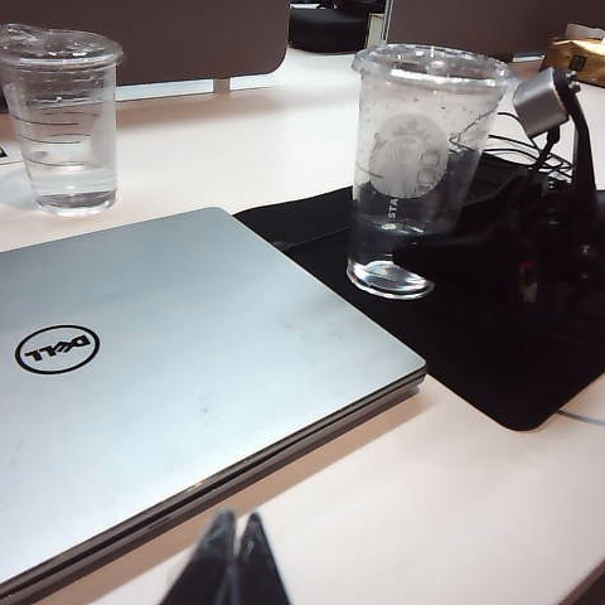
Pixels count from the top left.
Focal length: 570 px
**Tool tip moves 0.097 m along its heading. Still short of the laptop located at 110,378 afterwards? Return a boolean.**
true

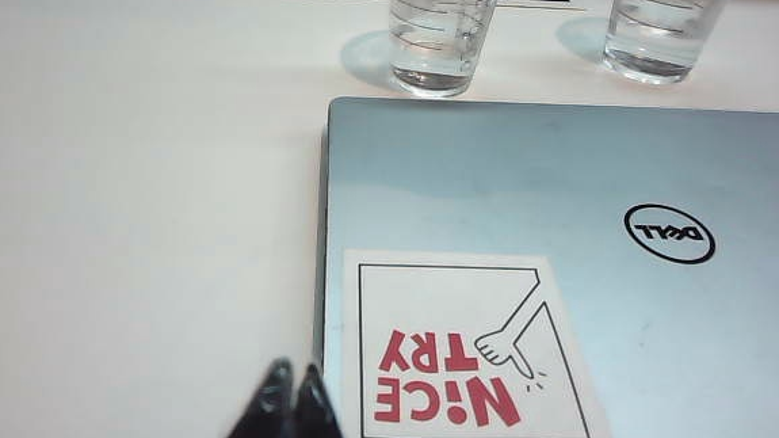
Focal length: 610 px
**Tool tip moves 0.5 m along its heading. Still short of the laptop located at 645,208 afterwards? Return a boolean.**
false

